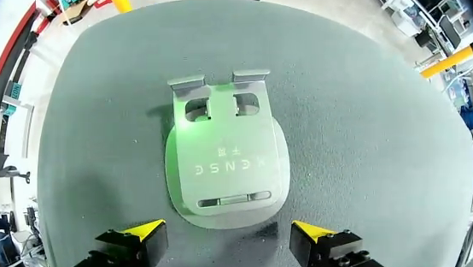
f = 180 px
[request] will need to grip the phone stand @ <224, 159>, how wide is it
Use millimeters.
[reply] 84
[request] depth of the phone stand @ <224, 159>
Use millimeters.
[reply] 102
